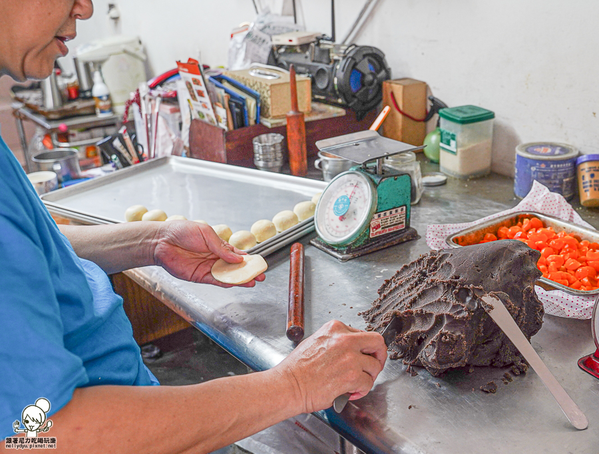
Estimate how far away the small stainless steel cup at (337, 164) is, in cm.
201.0
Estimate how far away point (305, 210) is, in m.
1.708
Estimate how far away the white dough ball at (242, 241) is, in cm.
155.2
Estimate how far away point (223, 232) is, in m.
1.625
